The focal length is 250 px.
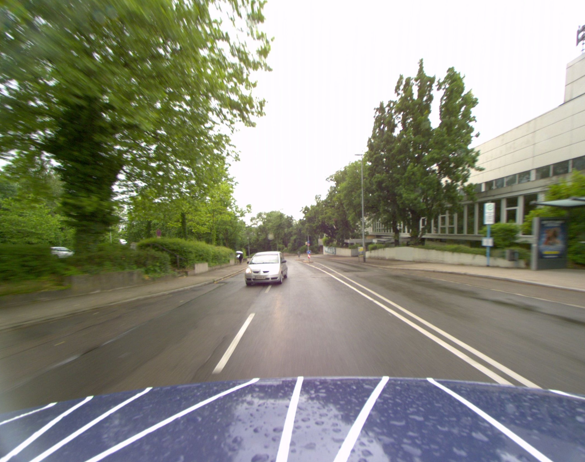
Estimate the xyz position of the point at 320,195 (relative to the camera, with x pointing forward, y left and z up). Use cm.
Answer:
(5270, -593, 722)

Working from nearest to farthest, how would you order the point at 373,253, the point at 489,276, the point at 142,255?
the point at 489,276 → the point at 142,255 → the point at 373,253

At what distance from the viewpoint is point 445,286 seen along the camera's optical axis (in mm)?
9824

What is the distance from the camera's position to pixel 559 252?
10604mm

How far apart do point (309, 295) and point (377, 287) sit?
3.28 meters

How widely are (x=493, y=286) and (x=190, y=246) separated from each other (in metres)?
16.6

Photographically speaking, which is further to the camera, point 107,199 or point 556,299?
point 107,199

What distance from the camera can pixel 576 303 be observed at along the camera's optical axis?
626 centimetres

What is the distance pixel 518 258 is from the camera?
39.1 feet

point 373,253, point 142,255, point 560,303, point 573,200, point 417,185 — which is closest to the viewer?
point 560,303

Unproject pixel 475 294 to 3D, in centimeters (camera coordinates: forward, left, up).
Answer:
(785, -595, -208)

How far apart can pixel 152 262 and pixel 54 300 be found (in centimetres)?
507

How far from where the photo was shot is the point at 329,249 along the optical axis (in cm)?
5793

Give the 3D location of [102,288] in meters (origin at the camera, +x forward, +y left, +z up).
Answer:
(9.59, 7.12, -2.19)

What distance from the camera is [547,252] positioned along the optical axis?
34.7ft

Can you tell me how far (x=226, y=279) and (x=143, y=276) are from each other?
497 centimetres

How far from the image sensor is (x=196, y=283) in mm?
13001

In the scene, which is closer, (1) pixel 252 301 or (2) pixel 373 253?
(1) pixel 252 301

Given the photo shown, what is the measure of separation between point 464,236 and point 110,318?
27165 mm

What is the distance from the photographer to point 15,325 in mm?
5984

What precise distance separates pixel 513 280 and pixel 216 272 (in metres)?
18.4

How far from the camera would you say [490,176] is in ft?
88.4

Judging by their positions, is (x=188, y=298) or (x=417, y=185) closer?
(x=188, y=298)
